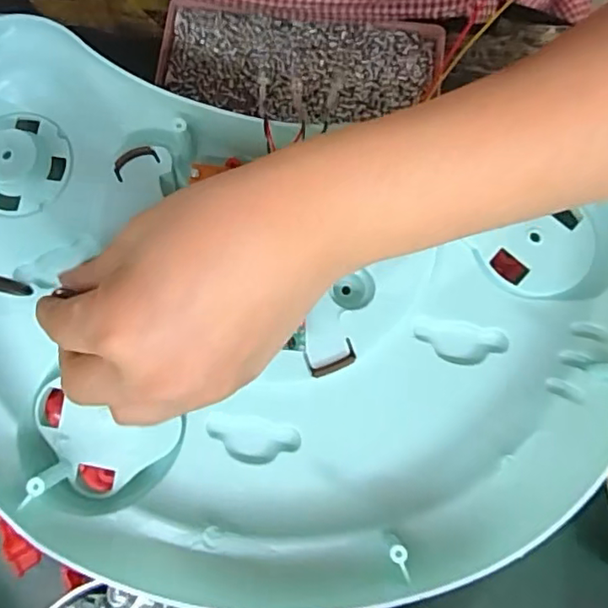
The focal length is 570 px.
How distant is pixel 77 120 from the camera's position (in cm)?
26.3

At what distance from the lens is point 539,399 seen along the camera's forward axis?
0.266 m

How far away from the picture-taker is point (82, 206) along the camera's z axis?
0.265 m

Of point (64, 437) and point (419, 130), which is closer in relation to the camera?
point (419, 130)

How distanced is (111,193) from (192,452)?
0.414 feet

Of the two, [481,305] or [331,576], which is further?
[481,305]

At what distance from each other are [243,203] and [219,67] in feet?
0.564

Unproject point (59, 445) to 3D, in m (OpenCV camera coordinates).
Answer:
(-0.110, 0.062, 0.255)

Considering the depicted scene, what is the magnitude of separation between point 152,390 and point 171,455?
0.091 m

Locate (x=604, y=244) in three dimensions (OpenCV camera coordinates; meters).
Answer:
(0.135, -0.030, 0.276)

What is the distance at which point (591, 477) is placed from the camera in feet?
0.783

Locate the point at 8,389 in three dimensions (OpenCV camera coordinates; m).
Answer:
(-0.134, 0.038, 0.251)

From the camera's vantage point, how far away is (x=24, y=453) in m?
0.244

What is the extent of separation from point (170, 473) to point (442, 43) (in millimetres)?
268

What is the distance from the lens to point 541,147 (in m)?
0.179

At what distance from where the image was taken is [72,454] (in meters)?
0.256

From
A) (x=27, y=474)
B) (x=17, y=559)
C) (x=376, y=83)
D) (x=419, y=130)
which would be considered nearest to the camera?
(x=419, y=130)

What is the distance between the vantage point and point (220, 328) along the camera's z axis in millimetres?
183

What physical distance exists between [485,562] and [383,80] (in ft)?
0.768

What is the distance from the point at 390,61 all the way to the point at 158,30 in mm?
143

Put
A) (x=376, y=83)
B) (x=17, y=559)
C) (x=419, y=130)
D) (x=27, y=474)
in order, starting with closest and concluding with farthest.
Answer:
(x=419, y=130)
(x=27, y=474)
(x=17, y=559)
(x=376, y=83)

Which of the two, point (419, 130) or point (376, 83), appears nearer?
point (419, 130)

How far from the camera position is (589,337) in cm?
26.6
